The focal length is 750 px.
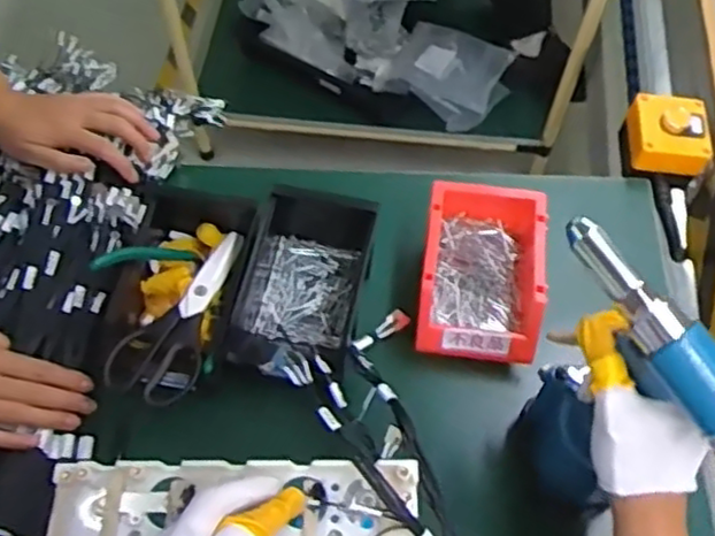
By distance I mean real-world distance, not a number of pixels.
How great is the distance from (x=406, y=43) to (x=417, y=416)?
1276mm

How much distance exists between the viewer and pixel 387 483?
1.596 feet

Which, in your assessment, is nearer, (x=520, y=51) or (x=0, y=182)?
(x=0, y=182)

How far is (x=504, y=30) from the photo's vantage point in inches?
73.64

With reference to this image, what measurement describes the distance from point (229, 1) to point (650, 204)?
54.73 inches

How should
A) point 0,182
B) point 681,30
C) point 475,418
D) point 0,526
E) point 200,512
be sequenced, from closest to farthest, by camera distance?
point 200,512, point 0,526, point 475,418, point 0,182, point 681,30

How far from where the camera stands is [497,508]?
65.5 centimetres

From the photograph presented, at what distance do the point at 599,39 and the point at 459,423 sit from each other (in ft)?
3.407

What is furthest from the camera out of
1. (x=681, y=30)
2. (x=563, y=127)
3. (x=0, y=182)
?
(x=563, y=127)

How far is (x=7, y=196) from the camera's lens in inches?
30.51

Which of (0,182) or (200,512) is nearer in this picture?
(200,512)

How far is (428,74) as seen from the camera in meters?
1.666

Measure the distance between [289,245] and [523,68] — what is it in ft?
3.806

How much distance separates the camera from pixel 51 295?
0.720m

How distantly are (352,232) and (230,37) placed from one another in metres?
1.316

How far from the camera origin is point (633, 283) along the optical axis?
440 mm

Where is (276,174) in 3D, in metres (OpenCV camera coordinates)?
(-0.094, -0.109, 0.868)

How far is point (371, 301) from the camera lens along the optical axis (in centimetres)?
74.1

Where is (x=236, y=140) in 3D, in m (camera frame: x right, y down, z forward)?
(-0.321, -0.337, 1.976)

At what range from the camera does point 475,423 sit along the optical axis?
2.280 feet

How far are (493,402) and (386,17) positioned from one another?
3.896 ft

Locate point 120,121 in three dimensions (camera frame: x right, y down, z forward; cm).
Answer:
(-24.8, -15.3, 78.1)

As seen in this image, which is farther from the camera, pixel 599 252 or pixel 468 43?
pixel 468 43
